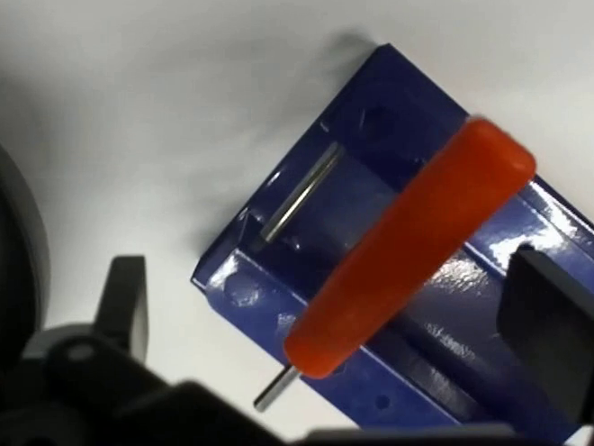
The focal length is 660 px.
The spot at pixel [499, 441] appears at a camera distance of 0.096 meters.
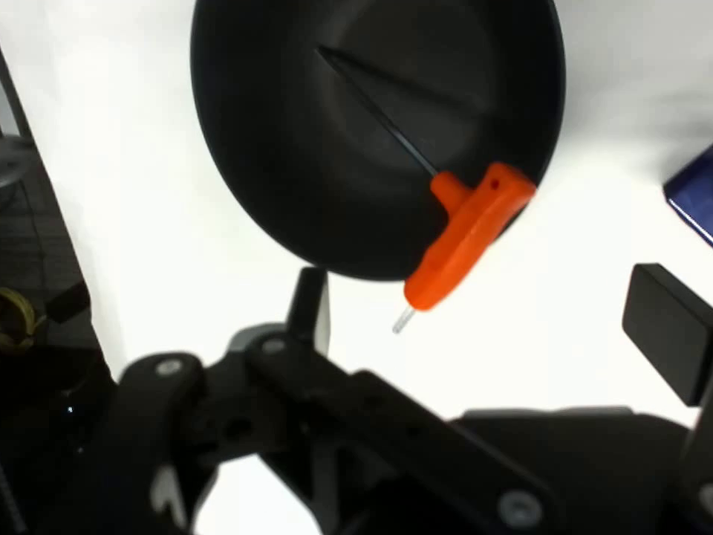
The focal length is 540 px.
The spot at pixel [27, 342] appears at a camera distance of 1.351 meters.
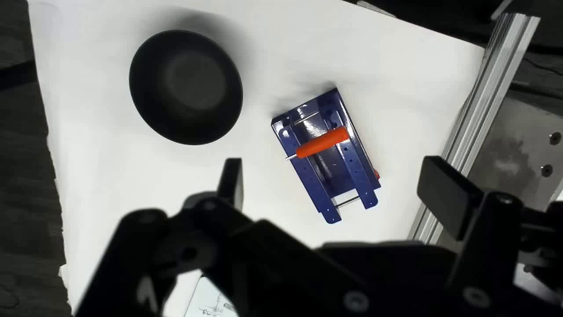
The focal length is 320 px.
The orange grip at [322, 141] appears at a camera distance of 0.519 meters.
